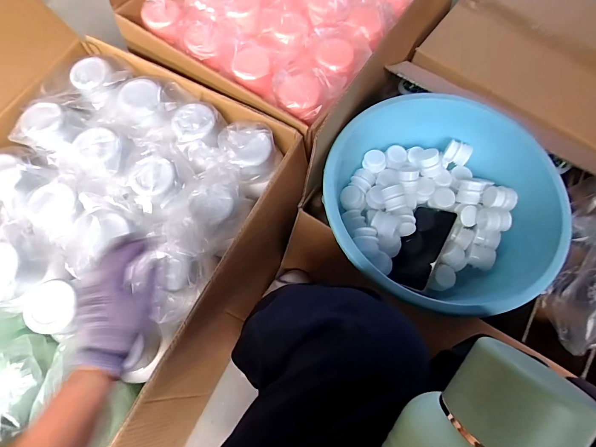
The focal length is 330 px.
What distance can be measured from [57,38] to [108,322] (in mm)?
669

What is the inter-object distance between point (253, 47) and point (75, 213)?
0.481 m

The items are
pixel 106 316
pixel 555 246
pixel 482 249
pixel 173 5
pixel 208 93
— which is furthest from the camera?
pixel 173 5

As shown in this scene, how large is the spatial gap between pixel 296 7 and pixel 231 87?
12.05 inches

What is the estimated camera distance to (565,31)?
0.728 meters

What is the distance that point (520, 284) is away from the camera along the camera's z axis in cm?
50.7

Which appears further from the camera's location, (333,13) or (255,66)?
(333,13)

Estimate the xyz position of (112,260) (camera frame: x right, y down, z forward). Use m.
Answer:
(-0.204, 0.041, 0.364)

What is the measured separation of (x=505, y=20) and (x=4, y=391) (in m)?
1.414

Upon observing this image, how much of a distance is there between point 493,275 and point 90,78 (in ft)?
2.804

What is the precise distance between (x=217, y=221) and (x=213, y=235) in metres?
0.039

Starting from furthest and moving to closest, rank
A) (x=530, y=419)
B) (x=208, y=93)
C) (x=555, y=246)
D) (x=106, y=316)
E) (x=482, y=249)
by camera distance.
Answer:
(x=208, y=93), (x=482, y=249), (x=555, y=246), (x=106, y=316), (x=530, y=419)

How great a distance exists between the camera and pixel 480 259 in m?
0.598

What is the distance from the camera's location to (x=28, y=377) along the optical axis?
442 millimetres

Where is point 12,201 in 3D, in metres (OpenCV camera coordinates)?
(-0.496, -0.038, 0.575)

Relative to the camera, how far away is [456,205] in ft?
2.066

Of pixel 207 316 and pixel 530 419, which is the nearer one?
pixel 530 419

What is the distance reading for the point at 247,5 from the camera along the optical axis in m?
0.766

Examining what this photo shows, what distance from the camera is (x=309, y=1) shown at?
79.9 cm

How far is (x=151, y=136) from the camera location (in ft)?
2.237

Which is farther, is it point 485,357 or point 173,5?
point 173,5

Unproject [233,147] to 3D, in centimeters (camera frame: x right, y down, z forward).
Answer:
(-12.0, -14.2, 62.2)

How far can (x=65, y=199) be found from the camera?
1.929 ft
